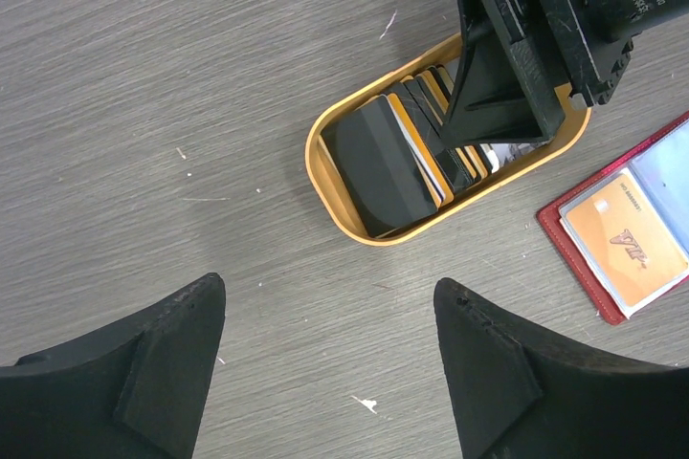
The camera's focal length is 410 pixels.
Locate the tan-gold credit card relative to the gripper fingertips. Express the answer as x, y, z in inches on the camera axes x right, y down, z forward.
(8.2, -1.0, 6.0)
